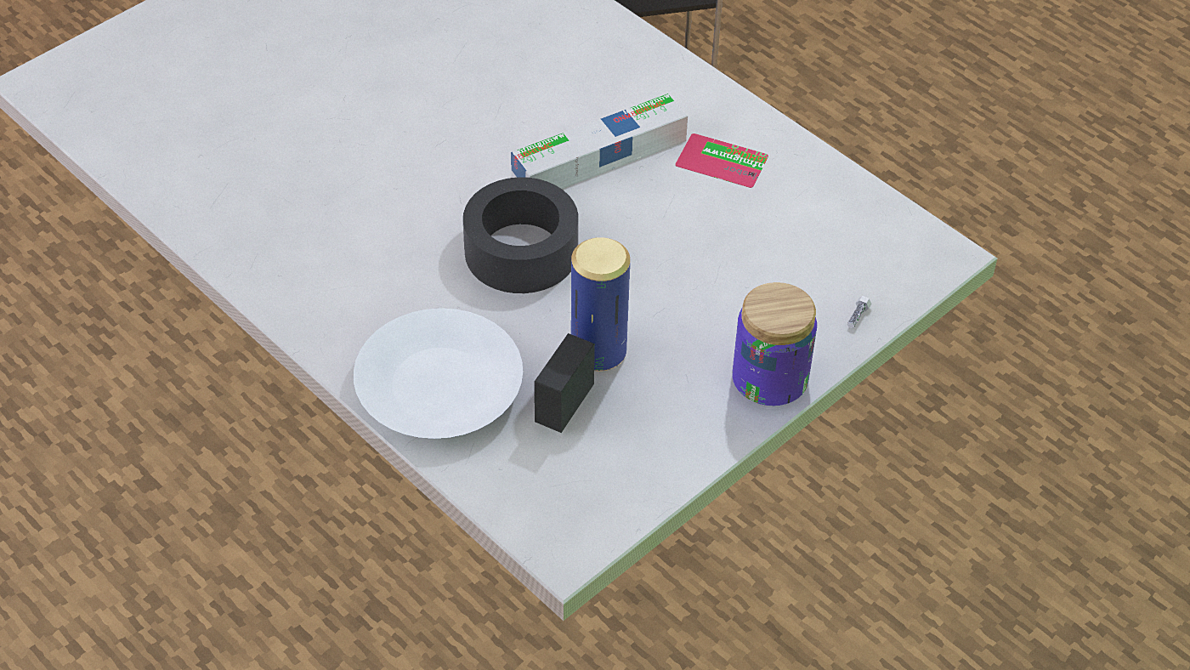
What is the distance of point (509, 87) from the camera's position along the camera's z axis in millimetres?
2036

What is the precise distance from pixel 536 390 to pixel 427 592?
3.133 ft

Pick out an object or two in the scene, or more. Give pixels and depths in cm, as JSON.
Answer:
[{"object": "can", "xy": [601, 298], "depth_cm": 169.4}, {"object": "plate", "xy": [438, 373], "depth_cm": 176.6}]

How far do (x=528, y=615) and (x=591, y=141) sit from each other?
864 mm

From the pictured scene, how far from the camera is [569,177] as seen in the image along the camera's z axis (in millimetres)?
1928

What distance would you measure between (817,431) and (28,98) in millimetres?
1270

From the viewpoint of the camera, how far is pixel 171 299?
293.2 centimetres

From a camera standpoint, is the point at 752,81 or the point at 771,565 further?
the point at 752,81

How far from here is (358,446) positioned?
9.016ft

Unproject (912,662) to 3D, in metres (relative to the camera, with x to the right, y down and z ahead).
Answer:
(0.426, 0.439, 2.523)

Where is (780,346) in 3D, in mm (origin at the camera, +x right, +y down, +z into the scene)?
(166, 10, 1686)

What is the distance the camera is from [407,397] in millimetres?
1747

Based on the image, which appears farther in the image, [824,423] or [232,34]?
[824,423]

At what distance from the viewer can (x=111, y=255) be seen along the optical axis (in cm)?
299.2

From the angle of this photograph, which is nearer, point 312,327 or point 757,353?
point 757,353

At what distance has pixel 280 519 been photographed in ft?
8.734

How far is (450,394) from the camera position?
1749 millimetres

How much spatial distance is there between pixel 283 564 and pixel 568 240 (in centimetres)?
98.0
